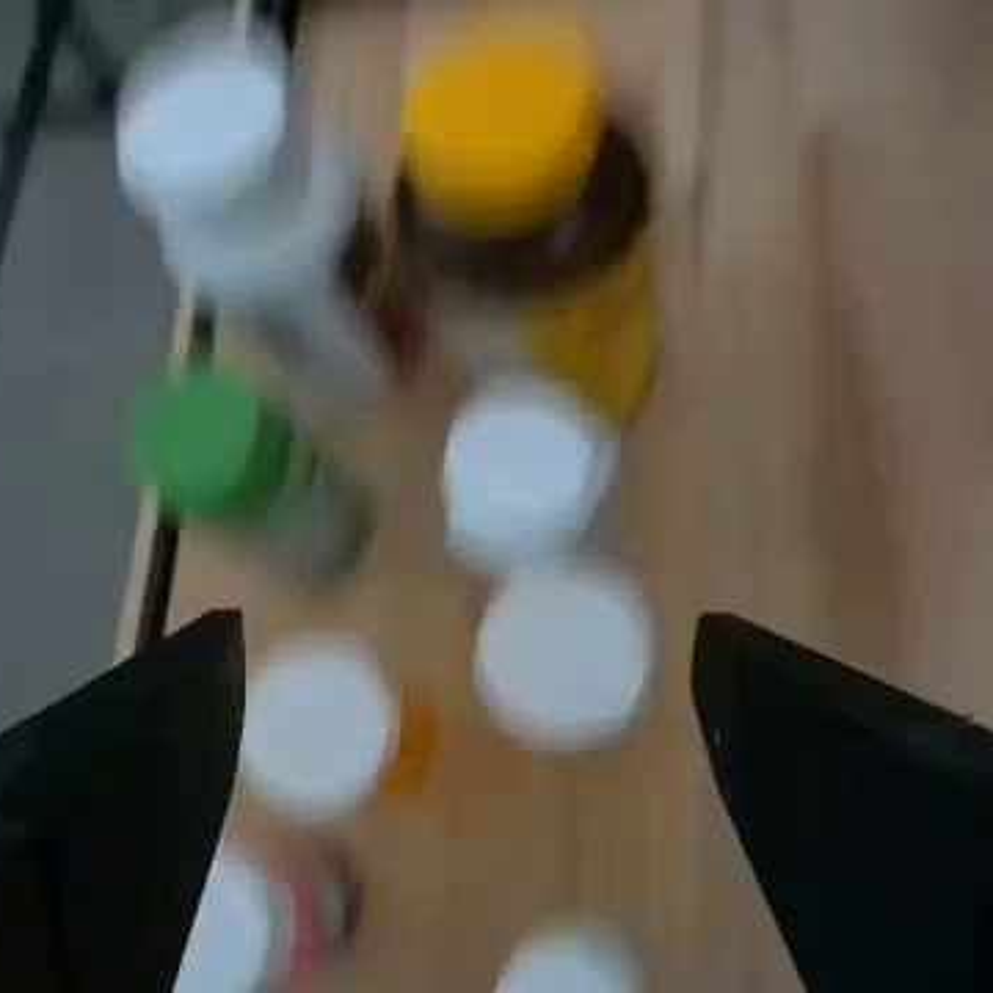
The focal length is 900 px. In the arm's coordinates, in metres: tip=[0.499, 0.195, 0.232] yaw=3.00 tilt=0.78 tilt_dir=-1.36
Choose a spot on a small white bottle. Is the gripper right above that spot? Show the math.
Small white bottle: pixel (244, 180)
Spot straight below the gripper: (638, 779)
Gap right in the image ≈ -0.076 m
Gap up in the image ≈ 0.144 m
Image right, in the arm's axes = (cos(yaw), sin(yaw)) = (cos(3.00), sin(3.00)) = (-0.990, 0.141)
Image up, in the arm's axes = (-sin(yaw), cos(yaw)) = (-0.141, -0.990)
Move = gap right × image right + gap up × image up = -0.076 × (-0.990, 0.141) + 0.144 × (-0.141, -0.990) = (0.055, -0.153) m
Goal = tip + move = (0.499, 0.195) + (0.055, -0.153) = (0.554, 0.042) m
Distance to move = √(0.055² + (-0.153)²) = 0.163 m
Lined up (within 0.02 m)? 0.163 ≥ 0.02, so no
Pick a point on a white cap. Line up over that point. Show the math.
White cap: pixel (561, 657)
Spot straight below the gripper: (638, 779)
Gap right in the image ≈ -0.011 m
Gap up in the image ≈ 0.025 m
Image right, in the arm's axes = (cos(yaw), sin(yaw)) = (cos(3.00), sin(3.00)) = (-0.990, 0.141)
Image up, in the arm's axes = (-sin(yaw), cos(yaw)) = (-0.141, -0.990)
Move = gap right × image right + gap up × image up = -0.011 × (-0.990, 0.141) + 0.025 × (-0.141, -0.990) = (0.007, -0.026) m
Goal = tip + move = (0.499, 0.195) + (0.007, -0.026) = (0.506, 0.169) m
Distance to move = √(0.007² + (-0.026)²) = 0.027 m
Already lined up (within 0.02 m)? 0.027 ≥ 0.02, so no
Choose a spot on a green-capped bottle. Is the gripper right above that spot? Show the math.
Green-capped bottle: pixel (238, 473)
Spot straight below the gripper: (638, 779)
Gap right in the image ≈ -0.089 m
Gap up in the image ≈ 0.074 m
Image right, in the arm's axes = (cos(yaw), sin(yaw)) = (cos(3.00), sin(3.00)) = (-0.990, 0.141)
Image up, in the arm's axes = (-sin(yaw), cos(yaw)) = (-0.141, -0.990)
Move = gap right × image right + gap up × image up = -0.089 × (-0.990, 0.141) + 0.074 × (-0.141, -0.990) = (0.078, -0.086) m
Goal = tip + move = (0.499, 0.195) + (0.078, -0.086) = (0.577, 0.109) m
Distance to move = √(0.078² + (-0.086)²) = 0.116 m
Lined up (within 0.02 m)? 0.116 ≥ 0.02, so no
